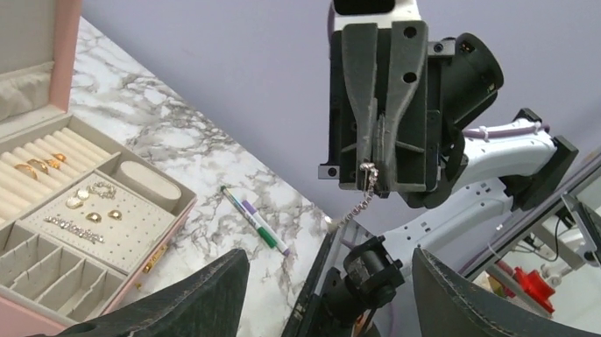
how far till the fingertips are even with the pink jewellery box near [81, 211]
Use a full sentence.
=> In the gripper's forward direction, the gap from the tips to the pink jewellery box measures 150 mm.
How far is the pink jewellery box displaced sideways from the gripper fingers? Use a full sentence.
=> The left/right displacement of the pink jewellery box relative to the tool tip is 245 mm left.
